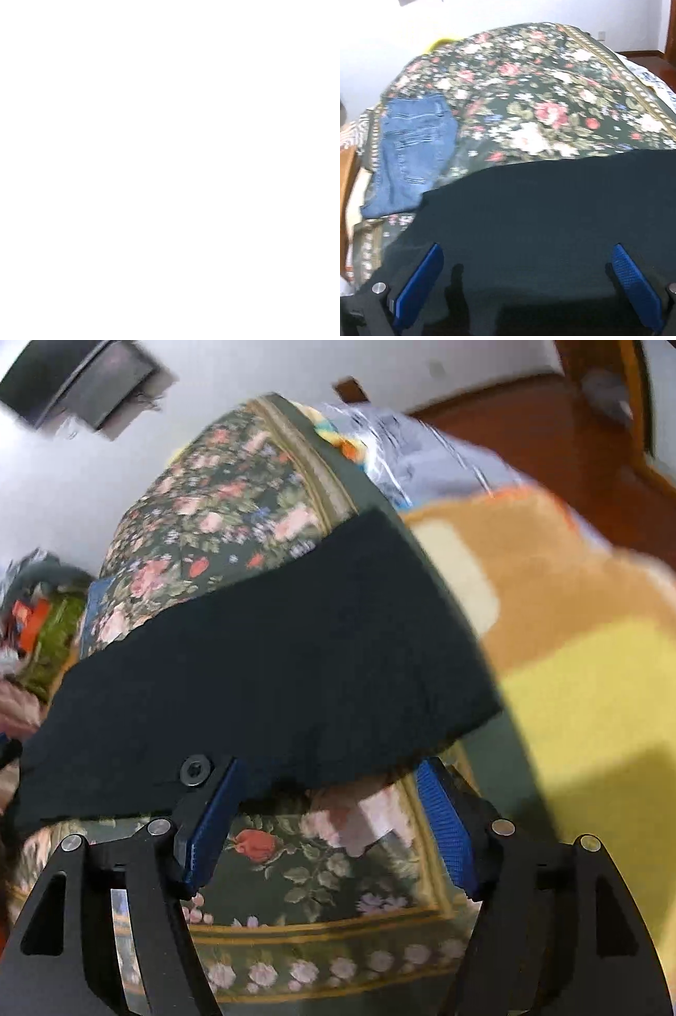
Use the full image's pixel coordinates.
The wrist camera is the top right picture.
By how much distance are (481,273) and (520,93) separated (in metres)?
0.295

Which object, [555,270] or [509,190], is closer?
[555,270]

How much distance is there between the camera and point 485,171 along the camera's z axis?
21.4cm

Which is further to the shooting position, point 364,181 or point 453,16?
point 453,16

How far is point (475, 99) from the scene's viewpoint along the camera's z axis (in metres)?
0.405

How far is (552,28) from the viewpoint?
0.541m

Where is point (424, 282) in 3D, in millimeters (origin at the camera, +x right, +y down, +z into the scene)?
(-41, 53, 82)

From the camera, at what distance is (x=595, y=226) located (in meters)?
0.145

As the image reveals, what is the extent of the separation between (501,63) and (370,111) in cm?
62.1

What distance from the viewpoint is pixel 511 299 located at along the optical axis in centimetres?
11.1

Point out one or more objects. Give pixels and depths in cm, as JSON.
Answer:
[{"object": "floral-quilted bed", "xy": [544, 103], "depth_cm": 32.7}]

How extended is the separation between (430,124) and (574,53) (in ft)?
1.368

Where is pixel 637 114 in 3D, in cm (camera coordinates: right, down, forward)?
(25.8, -11.5, 35.2)

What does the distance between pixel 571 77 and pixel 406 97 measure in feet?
1.517

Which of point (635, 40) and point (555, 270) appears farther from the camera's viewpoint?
point (635, 40)

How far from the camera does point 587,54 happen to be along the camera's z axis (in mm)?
465

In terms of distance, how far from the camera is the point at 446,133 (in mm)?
451

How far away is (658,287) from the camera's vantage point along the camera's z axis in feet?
0.180
